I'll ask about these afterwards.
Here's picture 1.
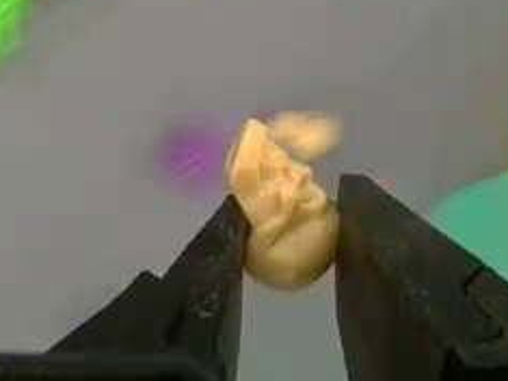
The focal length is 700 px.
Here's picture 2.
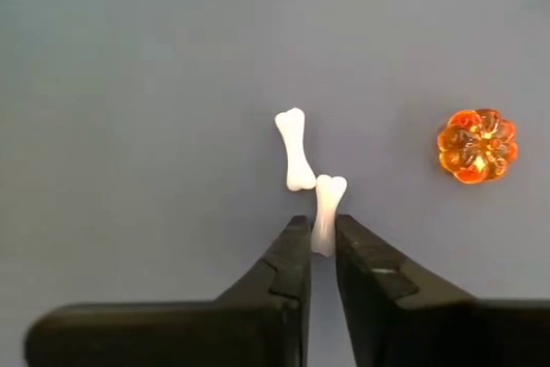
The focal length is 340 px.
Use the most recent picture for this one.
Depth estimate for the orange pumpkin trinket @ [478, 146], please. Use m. 0.101
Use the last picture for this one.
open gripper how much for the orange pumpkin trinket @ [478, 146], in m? 0.024
